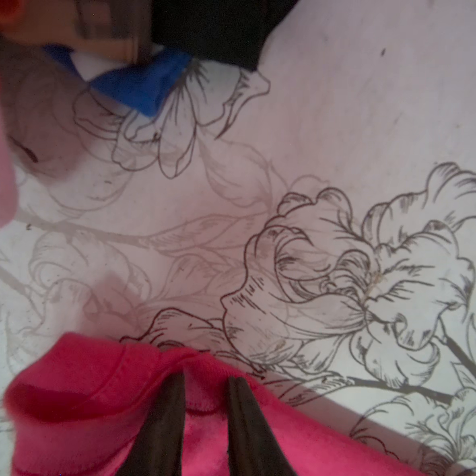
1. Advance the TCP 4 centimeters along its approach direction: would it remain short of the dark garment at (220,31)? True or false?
False.
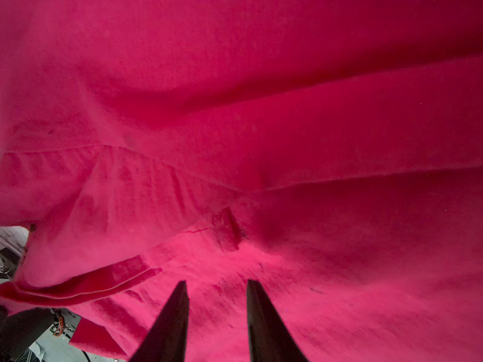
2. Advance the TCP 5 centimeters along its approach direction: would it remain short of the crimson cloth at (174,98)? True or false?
False.
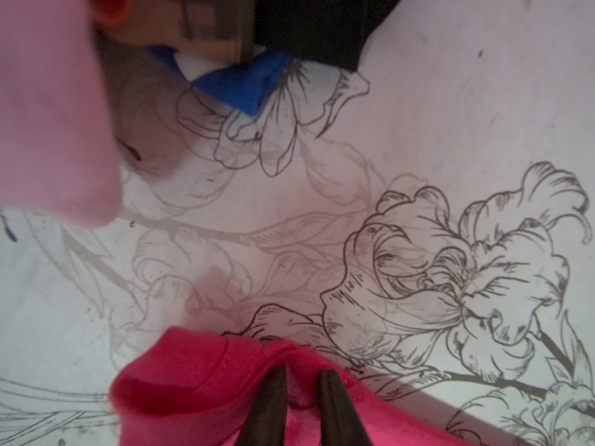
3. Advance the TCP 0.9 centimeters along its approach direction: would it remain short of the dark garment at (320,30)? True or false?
True.
